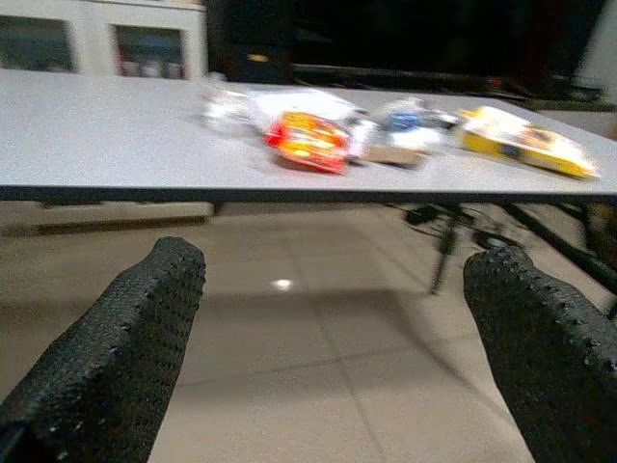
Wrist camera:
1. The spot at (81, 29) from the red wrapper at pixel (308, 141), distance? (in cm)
115.4 centimeters
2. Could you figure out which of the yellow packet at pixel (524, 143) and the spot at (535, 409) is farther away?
the yellow packet at pixel (524, 143)
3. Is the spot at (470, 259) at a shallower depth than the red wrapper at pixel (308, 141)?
yes
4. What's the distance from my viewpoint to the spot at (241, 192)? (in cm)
43.6 centimeters
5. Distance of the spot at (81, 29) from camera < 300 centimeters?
yes
